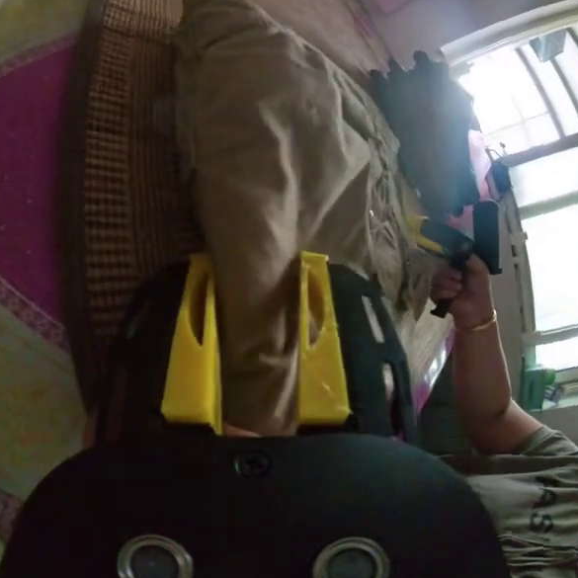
### What depth does the camera see point (448, 142) at? Roughly is fine. Say it as you would aloud.
Fifty-two centimetres.

### For the log: distance between point (420, 38) and point (398, 117)? Roughly is fine. Say it as you would aloud.
One hundred thirty centimetres.

### Tell me how far into the scene point (420, 38) sits, measured from the camera. Roughly is fine. Say it as you would aloud.
One hundred nine centimetres.

### Taking 90 centimetres as the threshold, is point (412, 120) beyond it from the camera?
No.

### Which is the far one, point (450, 206) or point (398, 117)?
Point (450, 206).

